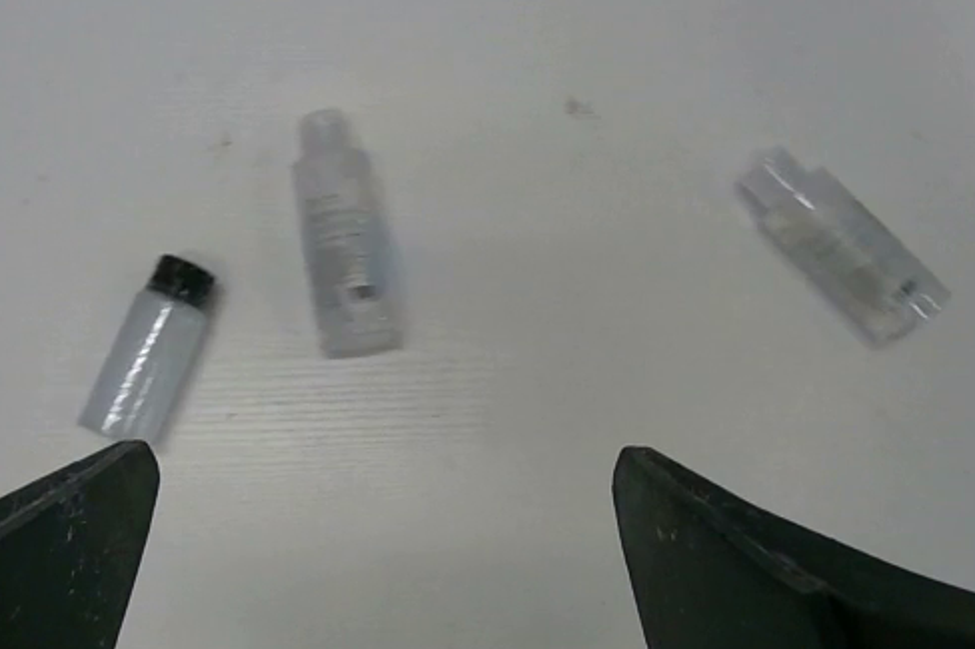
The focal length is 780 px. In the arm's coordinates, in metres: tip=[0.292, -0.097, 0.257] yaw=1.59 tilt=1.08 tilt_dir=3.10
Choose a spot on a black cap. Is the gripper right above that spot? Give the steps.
Black cap: at (178, 278)
Spot straight below the gripper: (352, 500)
Gap right in the image: about -0.084 m
Gap up in the image: about 0.101 m
Image right, in the arm's axes = (cos(yaw), sin(yaw)) = (cos(1.59), sin(1.59)) = (-0.019, 1.000)
Image up, in the arm's axes = (-sin(yaw), cos(yaw)) = (-1.000, -0.019)
Move = gap right * image right + gap up * image up = -0.084 * (-0.019, 1.000) + 0.101 * (-1.000, -0.019) = (-0.099, -0.086) m
Goal = tip + move = (0.292, -0.097) + (-0.099, -0.086) = (0.193, -0.183) m
Distance to move = sqrt((-0.099)^2 + (-0.086)^2) = 0.131 m
Lined up (within 0.02 m)? 0.131 >= 0.02, so no
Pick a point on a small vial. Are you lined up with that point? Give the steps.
Small vial: at (824, 228)
Spot straight below the gripper: (352, 500)
Gap right in the image: about 0.235 m
Gap up in the image: about 0.136 m
Image right, in the arm's axes = (cos(yaw), sin(yaw)) = (cos(1.59), sin(1.59)) = (-0.019, 1.000)
Image up, in the arm's axes = (-sin(yaw), cos(yaw)) = (-1.000, -0.019)
Move = gap right * image right + gap up * image up = 0.235 * (-0.019, 1.000) + 0.136 * (-1.000, -0.019) = (-0.140, 0.232) m
Goal = tip + move = (0.292, -0.097) + (-0.140, 0.232) = (0.152, 0.135) m
Distance to move = sqrt((-0.140)^2 + 0.232^2) = 0.271 m
Lined up (within 0.02 m)? 0.271 >= 0.02, so no
